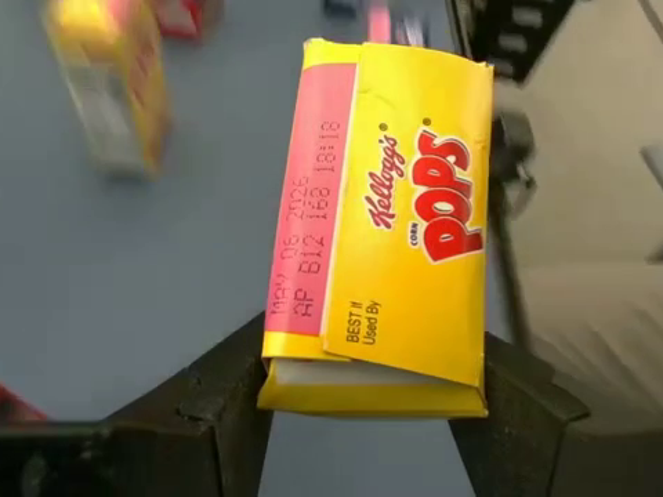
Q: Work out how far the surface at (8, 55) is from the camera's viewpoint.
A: It's 40.5 centimetres away.
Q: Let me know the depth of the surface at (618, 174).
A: Maybe 178.3 centimetres.
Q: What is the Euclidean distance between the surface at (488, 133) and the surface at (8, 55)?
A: roughly 48.7 centimetres
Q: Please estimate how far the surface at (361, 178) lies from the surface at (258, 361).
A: Straight line: 3.7 centimetres.
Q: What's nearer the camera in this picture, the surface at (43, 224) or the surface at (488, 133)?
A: The closer one is the surface at (488, 133).
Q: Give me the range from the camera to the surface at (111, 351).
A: It's 27.8 centimetres away.
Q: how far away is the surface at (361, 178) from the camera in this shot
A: Around 7.7 centimetres.
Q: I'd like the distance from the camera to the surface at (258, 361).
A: It's roughly 7.9 centimetres from the lens.
